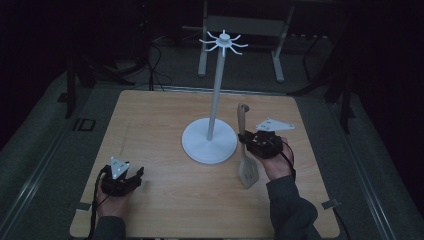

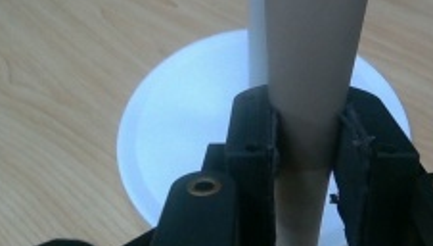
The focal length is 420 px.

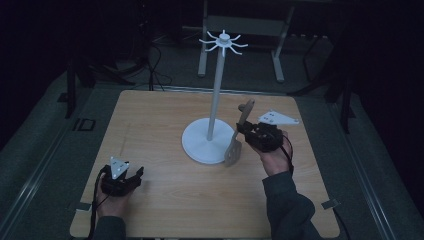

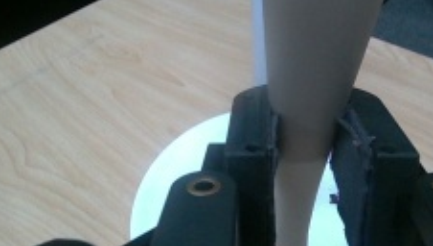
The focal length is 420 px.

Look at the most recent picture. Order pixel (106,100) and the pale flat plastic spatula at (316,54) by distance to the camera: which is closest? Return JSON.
{"estimate": "pale flat plastic spatula at (316,54)"}

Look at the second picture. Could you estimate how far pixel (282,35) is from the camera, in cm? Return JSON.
{"estimate_cm": 7.5}

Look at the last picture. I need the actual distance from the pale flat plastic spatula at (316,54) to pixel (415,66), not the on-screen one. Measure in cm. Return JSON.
{"estimate_cm": 41.0}

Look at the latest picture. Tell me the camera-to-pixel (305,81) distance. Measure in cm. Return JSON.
{"estimate_cm": 7.9}

